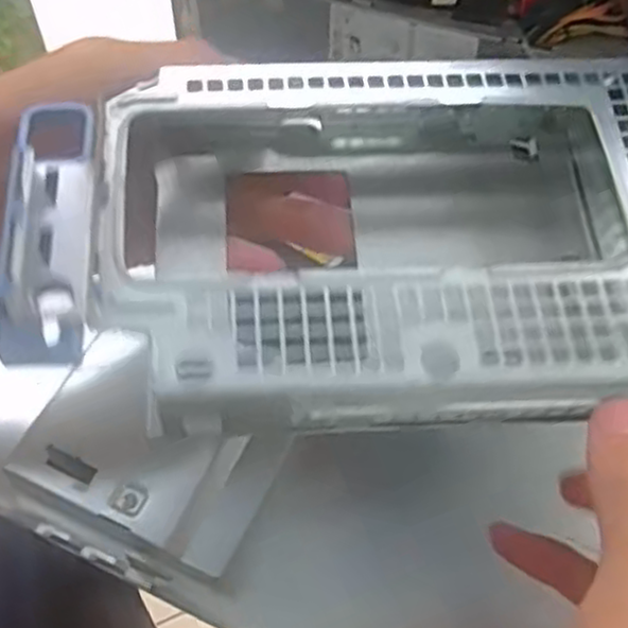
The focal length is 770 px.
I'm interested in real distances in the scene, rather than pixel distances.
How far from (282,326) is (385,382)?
0.100 ft

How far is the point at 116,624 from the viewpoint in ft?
2.130

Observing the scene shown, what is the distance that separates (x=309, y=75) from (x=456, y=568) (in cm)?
18.4

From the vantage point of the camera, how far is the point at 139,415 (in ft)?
1.018

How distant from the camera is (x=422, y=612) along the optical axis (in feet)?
0.922

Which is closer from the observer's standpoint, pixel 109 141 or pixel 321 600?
pixel 109 141

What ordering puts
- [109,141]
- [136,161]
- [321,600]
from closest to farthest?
1. [109,141]
2. [136,161]
3. [321,600]

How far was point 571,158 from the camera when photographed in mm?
274

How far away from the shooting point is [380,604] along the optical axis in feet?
0.935

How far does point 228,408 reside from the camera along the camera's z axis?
195mm

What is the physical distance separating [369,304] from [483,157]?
0.094 m

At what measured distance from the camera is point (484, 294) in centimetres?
21.0

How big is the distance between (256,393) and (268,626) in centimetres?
12.6

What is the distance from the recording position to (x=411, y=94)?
0.799ft

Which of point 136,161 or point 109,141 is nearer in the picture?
point 109,141

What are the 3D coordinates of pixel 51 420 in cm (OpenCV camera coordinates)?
(-10.7, 4.3, 30.5)

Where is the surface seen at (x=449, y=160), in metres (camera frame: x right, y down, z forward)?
(0.046, -0.053, 0.272)

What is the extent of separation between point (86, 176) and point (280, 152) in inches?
3.17

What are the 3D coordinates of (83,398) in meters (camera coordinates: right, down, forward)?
(-0.095, 0.035, 0.309)

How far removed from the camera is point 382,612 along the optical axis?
0.929ft

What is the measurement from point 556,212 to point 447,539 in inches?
5.03

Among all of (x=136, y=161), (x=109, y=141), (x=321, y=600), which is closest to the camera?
(x=109, y=141)
